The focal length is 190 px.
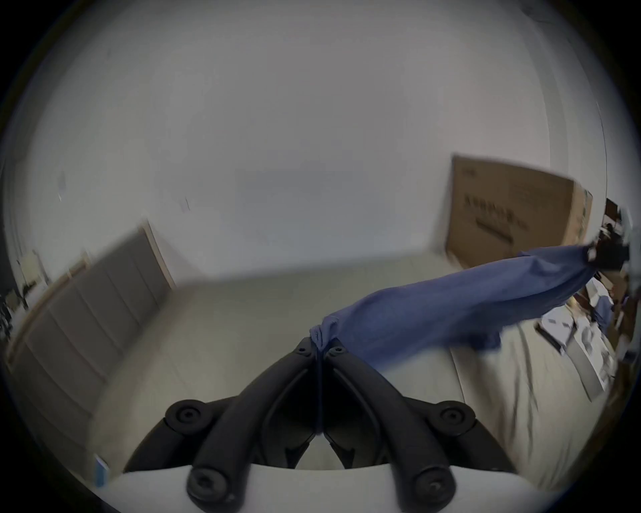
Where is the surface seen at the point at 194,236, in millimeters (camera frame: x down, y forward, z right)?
(-97, 758, -591)

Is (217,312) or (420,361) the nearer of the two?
(420,361)

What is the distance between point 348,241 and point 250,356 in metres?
0.607

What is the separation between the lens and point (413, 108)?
1.891 ft

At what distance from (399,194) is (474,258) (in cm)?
45.5

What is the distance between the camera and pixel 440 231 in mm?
859

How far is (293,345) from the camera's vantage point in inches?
18.33

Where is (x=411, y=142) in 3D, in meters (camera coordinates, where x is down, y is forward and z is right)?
(-0.490, 0.650, 0.383)

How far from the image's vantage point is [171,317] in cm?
58.1

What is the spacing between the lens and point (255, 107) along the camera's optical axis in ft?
1.793

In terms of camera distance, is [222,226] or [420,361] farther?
[222,226]

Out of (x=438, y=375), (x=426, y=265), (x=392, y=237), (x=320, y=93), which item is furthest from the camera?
(x=392, y=237)

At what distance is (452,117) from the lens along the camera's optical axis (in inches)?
22.97

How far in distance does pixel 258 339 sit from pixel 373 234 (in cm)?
63.6

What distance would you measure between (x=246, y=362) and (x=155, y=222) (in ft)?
2.687

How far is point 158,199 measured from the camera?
2.123 feet

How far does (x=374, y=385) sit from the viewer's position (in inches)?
2.41

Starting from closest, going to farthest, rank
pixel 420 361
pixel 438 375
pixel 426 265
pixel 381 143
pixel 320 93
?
pixel 438 375, pixel 420 361, pixel 320 93, pixel 381 143, pixel 426 265

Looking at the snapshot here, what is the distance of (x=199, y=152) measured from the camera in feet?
1.951

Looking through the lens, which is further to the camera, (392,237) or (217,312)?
(392,237)

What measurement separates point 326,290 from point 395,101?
2.675 ft

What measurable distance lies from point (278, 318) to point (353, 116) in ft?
2.568

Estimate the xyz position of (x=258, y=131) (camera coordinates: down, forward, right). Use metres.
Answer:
(-0.482, 0.594, -0.239)
